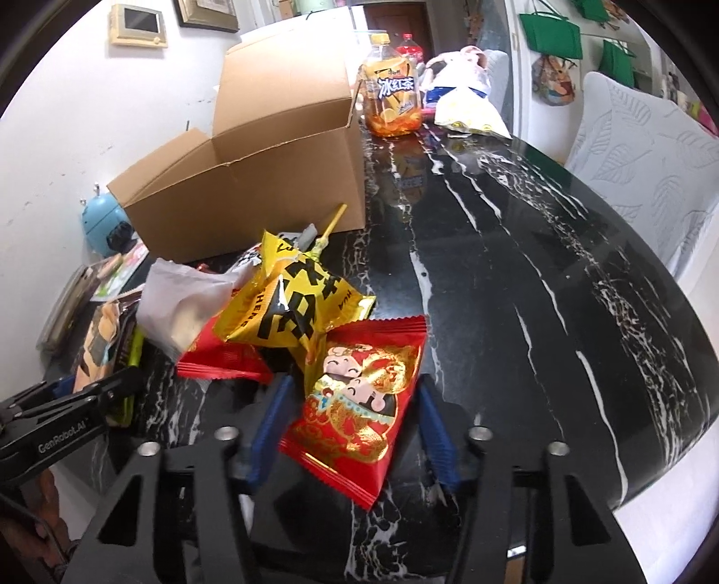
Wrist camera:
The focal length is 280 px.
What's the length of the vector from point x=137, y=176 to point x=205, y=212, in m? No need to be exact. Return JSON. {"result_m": 0.14}
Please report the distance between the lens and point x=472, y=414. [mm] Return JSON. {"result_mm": 113}
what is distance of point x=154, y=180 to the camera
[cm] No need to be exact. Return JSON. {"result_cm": 24}
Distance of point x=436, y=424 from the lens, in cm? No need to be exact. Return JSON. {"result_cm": 8}
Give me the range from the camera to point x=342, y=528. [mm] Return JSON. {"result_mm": 89}
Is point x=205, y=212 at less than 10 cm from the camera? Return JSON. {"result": false}
